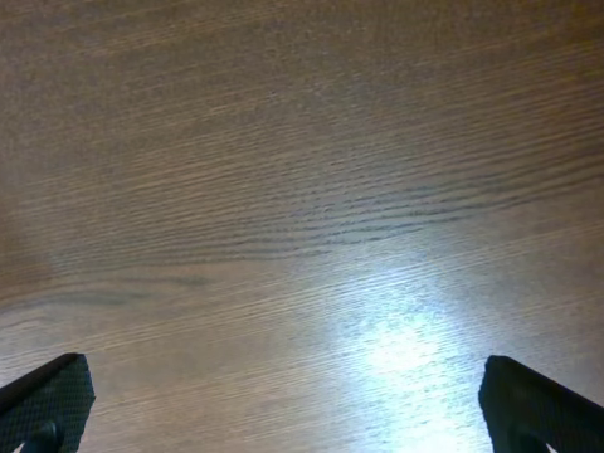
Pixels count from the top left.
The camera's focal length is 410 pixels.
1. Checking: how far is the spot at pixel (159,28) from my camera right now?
about 196 mm
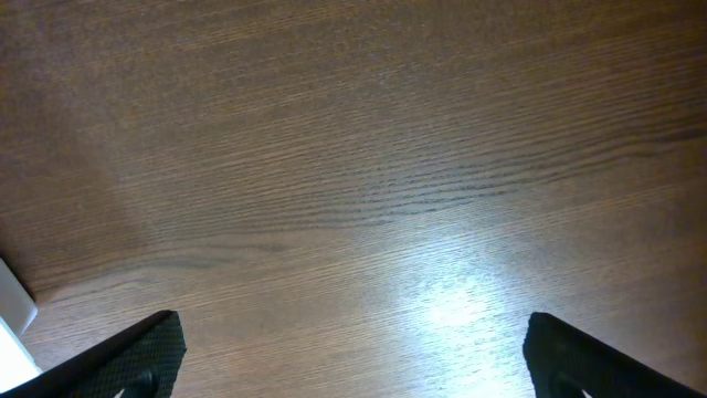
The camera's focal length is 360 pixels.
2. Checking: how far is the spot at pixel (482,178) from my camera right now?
about 238 mm
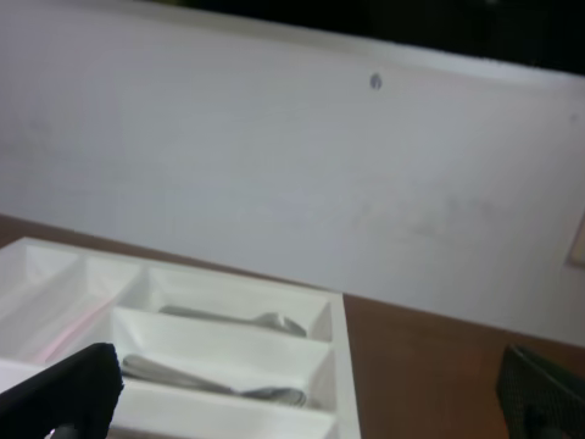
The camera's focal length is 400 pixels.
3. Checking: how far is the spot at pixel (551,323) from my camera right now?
about 615 mm
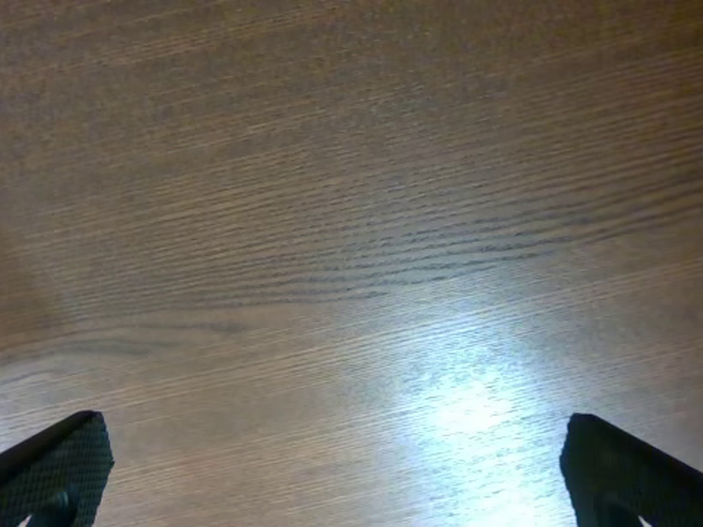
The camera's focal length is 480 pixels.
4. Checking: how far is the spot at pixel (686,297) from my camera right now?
about 265 mm
